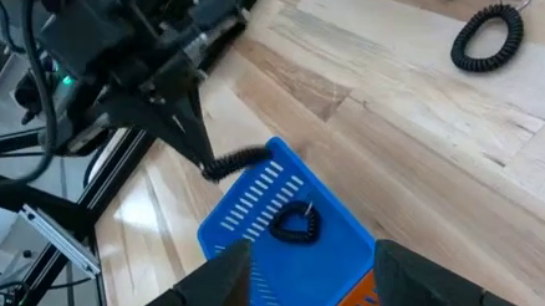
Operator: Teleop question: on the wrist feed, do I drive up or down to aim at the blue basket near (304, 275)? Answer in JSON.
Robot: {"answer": "down"}
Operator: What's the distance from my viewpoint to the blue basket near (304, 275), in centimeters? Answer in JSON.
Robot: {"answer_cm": 33.0}
